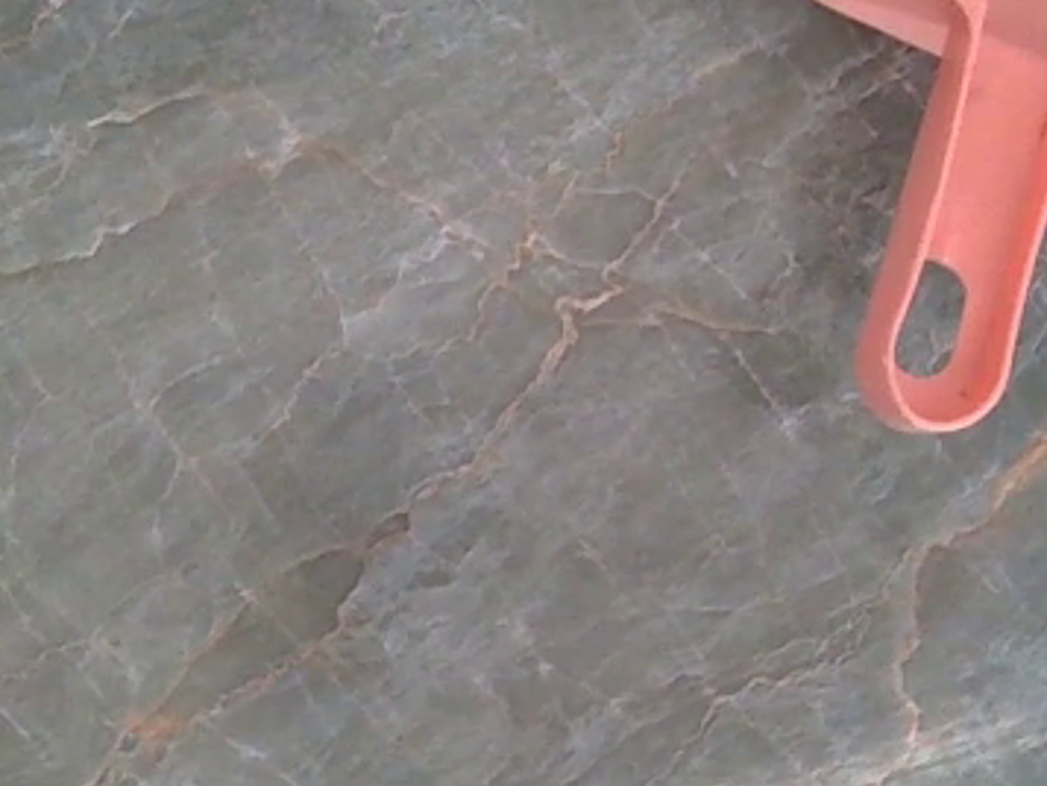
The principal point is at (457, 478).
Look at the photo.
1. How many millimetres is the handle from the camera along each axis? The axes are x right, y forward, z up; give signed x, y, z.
(102, 214, 67)
